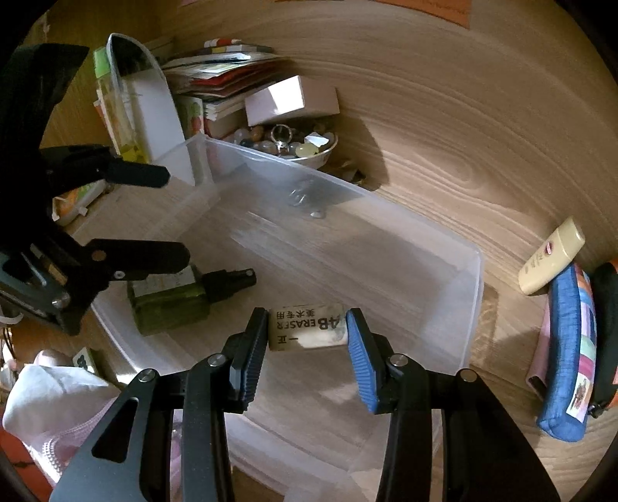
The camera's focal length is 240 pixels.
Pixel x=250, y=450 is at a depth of twelve centimetres.
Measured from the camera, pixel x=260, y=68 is nineteen centimetres away.
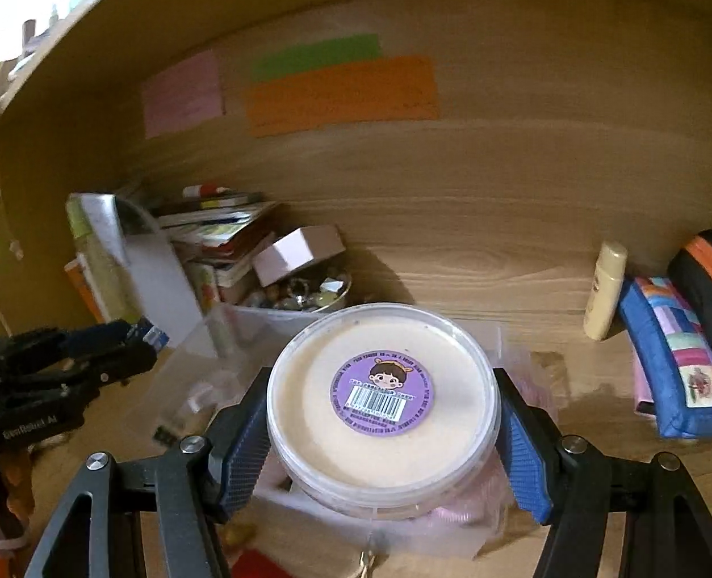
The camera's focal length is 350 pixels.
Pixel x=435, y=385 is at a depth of ten centimetres.
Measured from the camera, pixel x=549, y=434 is seven centimetres away.
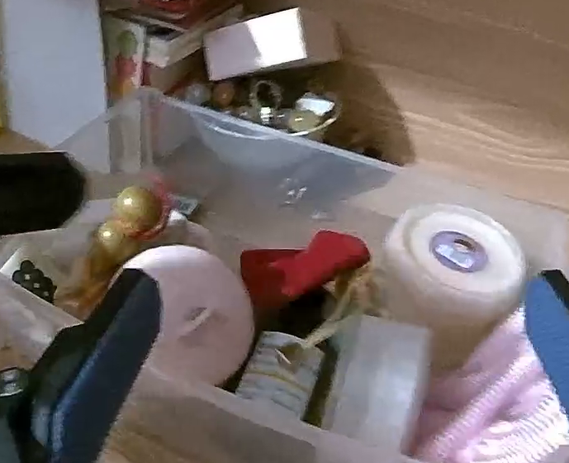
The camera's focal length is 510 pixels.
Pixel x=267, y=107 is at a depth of thirty-three centimetres.
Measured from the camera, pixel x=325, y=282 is twenty-four centimetres away.
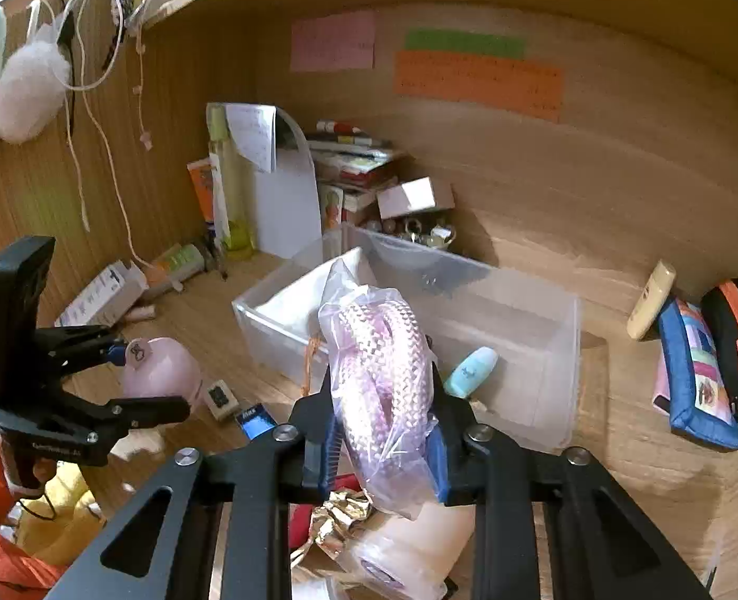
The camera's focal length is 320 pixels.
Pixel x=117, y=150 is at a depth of twenty-nine centimetres.
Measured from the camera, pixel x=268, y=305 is twenty-five centimetres away.
